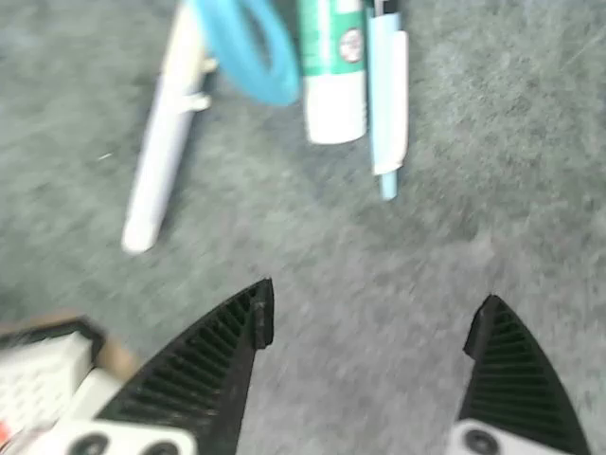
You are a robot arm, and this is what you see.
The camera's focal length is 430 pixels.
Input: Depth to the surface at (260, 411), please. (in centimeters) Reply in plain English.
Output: The surface at (260, 411) sits about 22.6 cm away.
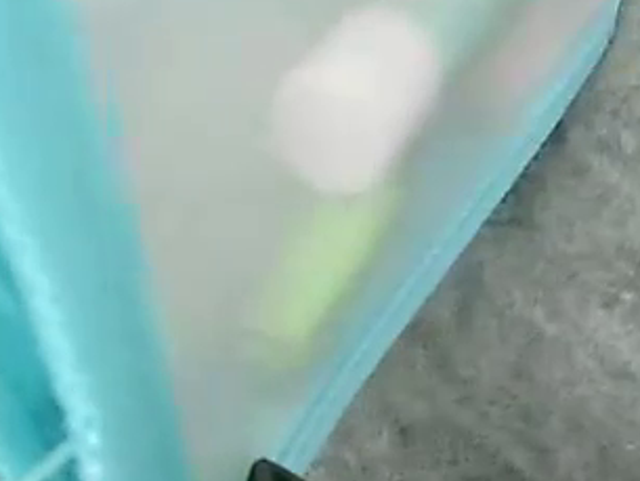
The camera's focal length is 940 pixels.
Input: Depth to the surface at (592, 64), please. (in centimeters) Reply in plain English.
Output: The surface at (592, 64) sits about 24.8 cm away.
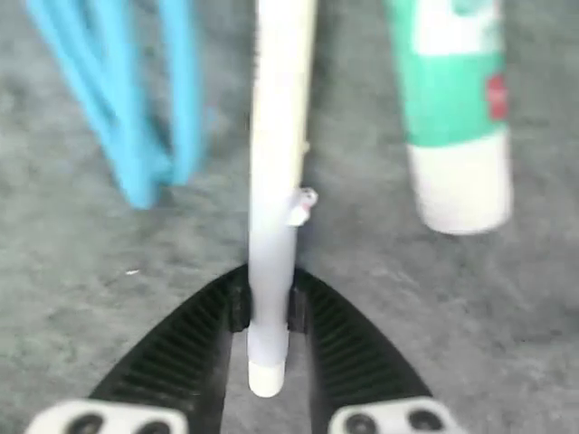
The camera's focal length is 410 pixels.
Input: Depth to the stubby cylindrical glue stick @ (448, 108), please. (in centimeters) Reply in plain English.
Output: The stubby cylindrical glue stick @ (448, 108) sits about 8.6 cm away.
